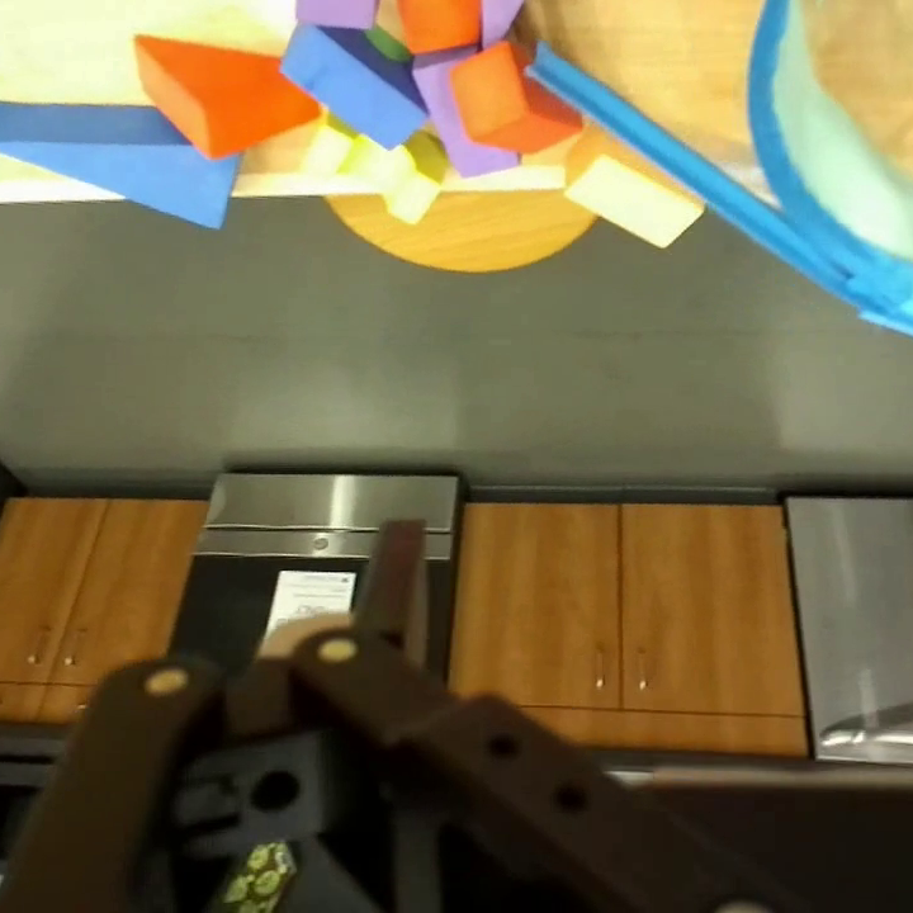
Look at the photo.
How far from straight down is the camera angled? 57°
